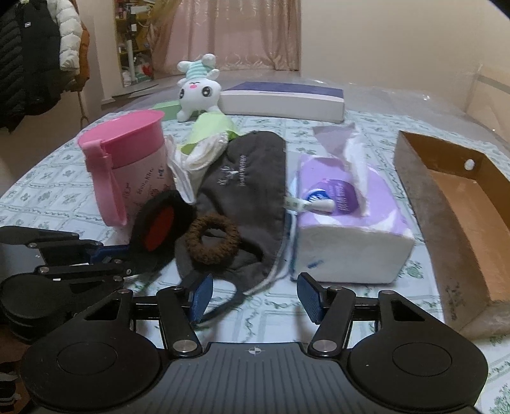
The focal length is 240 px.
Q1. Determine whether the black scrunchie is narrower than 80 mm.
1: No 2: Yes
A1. 2: Yes

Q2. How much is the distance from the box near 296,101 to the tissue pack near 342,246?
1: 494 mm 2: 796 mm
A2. 1: 494 mm

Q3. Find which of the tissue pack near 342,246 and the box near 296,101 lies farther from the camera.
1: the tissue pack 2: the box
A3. 2: the box

